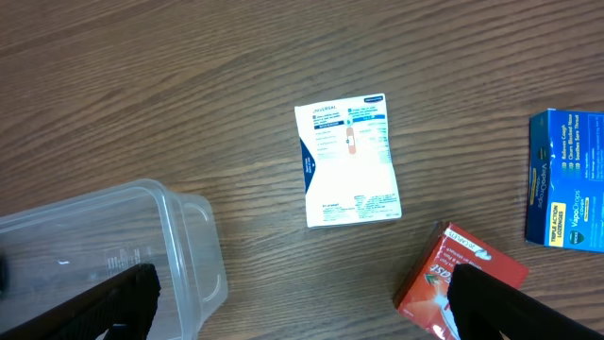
1. Tell me the sideways distance I'd have to cover to line up with the blue box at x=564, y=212. Use cm. Answer in a sentence.
I'd say 21.1 centimeters right.
2. What's the forward offset of the blue box from the fingertips along the tool axis? Use cm. Tell me briefly.
About 13.5 centimeters.
3. gripper to the container at x=74, y=241: go left or go right? Tell me briefly.
Left, judging by the image.
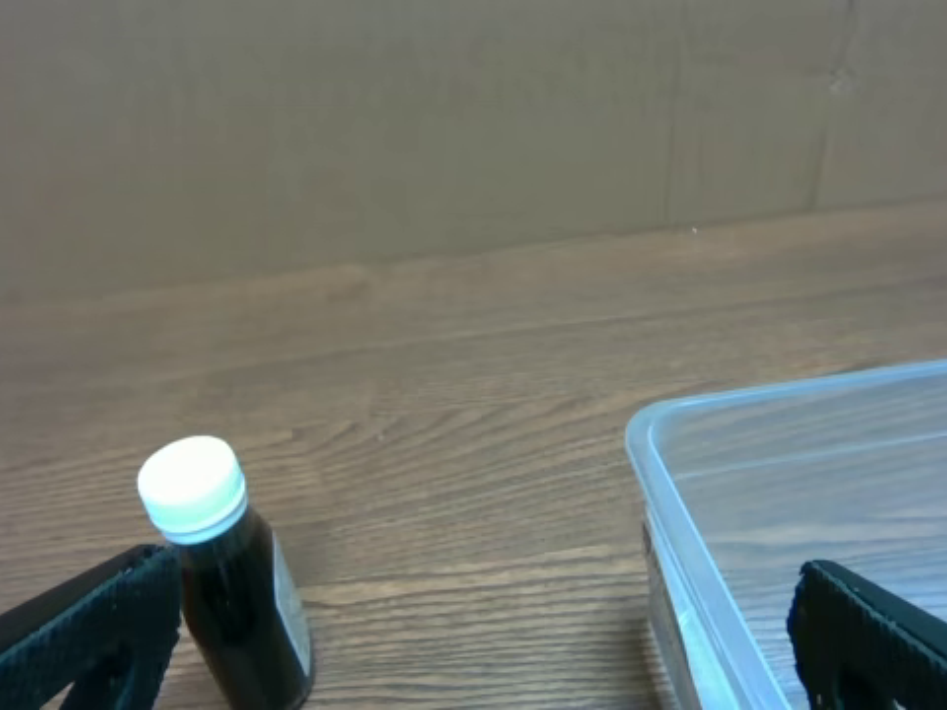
4. Tell me the sideways distance I'd have to cover to line up with the bottle. Use cm. Answer in a sentence.
I'd say 7.9 centimeters left.
5. What's the forward offset of the bottle from the fingertips along the tool axis? Use cm. Tell me briefly.
About 8.1 centimeters.
6. gripper to the container at x=918, y=472: go left or go right? Tell me briefly.
Right, judging by the image.
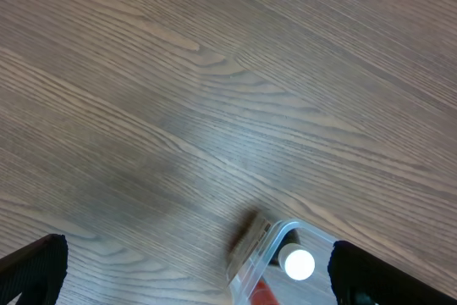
7. Tell me the sideways distance I'd have to cover to line up with the container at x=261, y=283. Use cm. Answer in a sentence.
I'd say 6.8 centimeters right.
8. What's the forward offset of the container from the fingertips along the tool axis? Use cm. Tell me briefly.
About 13.0 centimeters.
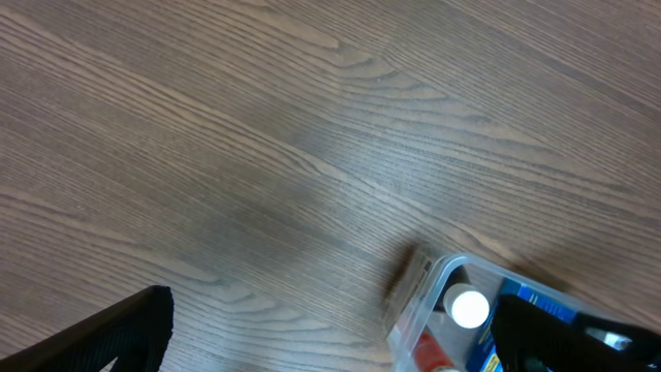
9. Tell me the sideways distance I'd have to cover to line up with the container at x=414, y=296. Use cm. Answer in a sentence.
I'd say 7.5 centimeters right.
10. What's the forward offset of the container from the fingertips along the tool axis? Use cm. Tell me briefly.
About 15.9 centimeters.
